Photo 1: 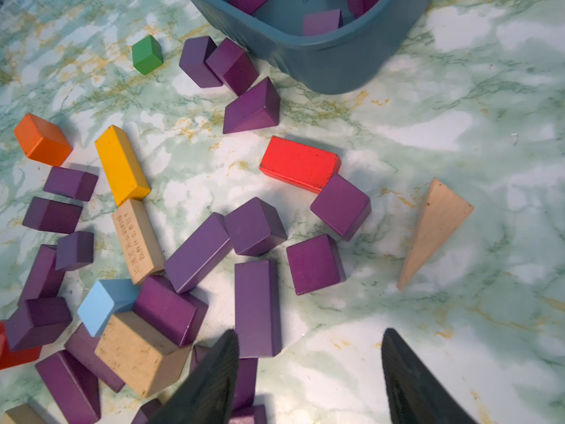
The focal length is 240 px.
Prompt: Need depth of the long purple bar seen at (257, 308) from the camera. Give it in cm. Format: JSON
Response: {"result_cm": 16.9}

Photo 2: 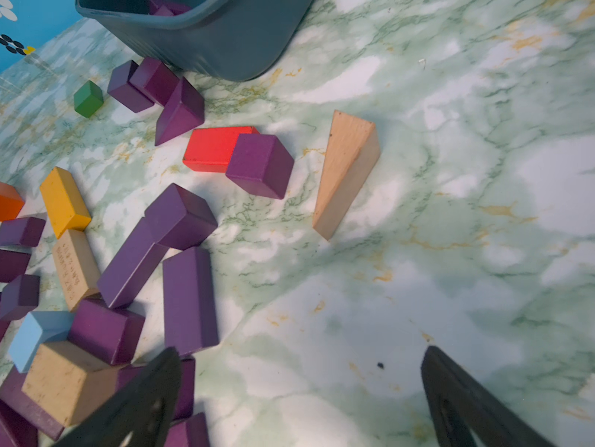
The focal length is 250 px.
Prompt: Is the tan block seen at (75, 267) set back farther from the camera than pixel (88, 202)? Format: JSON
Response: {"result": false}

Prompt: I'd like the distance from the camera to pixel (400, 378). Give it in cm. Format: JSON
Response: {"result_cm": 11.9}

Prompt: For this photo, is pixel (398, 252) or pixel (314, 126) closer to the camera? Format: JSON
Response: {"result": "pixel (398, 252)"}

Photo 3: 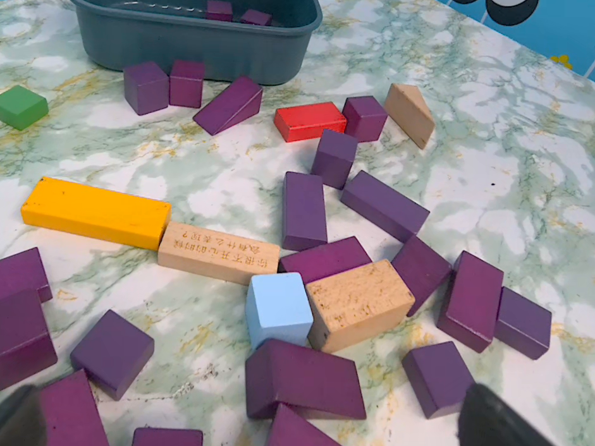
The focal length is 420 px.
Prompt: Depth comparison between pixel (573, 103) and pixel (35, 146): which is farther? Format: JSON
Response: {"result": "pixel (573, 103)"}

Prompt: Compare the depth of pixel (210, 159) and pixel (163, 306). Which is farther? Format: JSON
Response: {"result": "pixel (210, 159)"}

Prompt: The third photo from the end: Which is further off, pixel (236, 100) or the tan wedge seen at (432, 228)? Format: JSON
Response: {"result": "pixel (236, 100)"}

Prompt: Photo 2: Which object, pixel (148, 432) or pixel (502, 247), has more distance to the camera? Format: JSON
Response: {"result": "pixel (502, 247)"}

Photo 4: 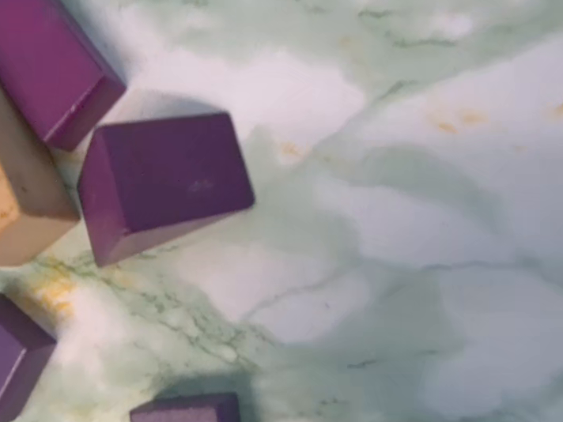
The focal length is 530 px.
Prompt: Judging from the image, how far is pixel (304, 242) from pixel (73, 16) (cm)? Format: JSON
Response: {"result_cm": 10.9}

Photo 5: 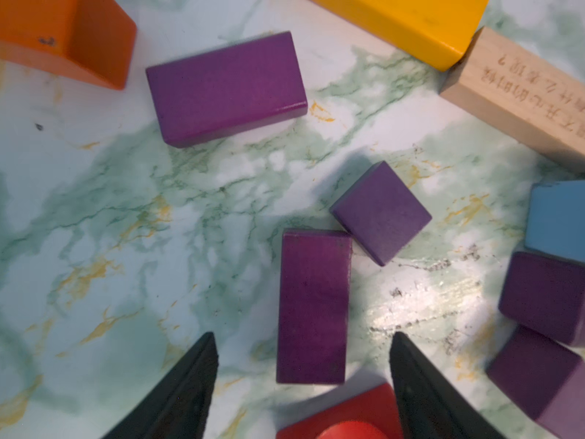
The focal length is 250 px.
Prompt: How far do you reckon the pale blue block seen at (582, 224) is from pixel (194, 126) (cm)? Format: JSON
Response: {"result_cm": 15.6}

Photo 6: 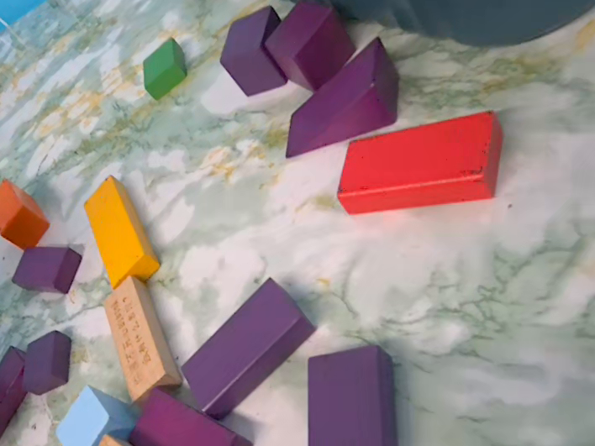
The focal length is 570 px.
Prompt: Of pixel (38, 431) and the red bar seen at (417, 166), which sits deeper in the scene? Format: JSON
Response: {"result": "pixel (38, 431)"}

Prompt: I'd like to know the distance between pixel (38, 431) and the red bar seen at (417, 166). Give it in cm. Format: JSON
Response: {"result_cm": 24.0}

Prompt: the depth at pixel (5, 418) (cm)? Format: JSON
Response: {"result_cm": 31.4}

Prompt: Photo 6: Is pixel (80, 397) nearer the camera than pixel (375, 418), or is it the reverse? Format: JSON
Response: {"result": "pixel (375, 418)"}

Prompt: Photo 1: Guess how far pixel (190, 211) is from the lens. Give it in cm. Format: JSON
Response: {"result_cm": 22.7}

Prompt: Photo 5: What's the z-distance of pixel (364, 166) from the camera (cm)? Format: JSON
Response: {"result_cm": 11.3}

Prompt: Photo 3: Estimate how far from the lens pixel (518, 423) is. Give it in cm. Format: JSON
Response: {"result_cm": 9.2}

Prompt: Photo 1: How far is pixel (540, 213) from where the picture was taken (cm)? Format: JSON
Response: {"result_cm": 13.3}

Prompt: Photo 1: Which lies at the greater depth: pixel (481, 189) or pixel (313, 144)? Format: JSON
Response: {"result": "pixel (313, 144)"}

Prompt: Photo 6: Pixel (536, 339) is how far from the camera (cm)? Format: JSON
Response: {"result_cm": 21.4}

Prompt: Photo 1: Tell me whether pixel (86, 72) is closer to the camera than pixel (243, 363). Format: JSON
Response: {"result": false}

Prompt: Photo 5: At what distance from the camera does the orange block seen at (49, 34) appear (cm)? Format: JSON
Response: {"result_cm": 8.0}

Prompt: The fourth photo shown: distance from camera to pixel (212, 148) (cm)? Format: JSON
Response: {"result_cm": 15.6}

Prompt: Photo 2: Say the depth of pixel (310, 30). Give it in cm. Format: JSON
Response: {"result_cm": 20.6}

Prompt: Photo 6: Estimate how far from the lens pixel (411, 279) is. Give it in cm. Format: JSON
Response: {"result_cm": 24.6}

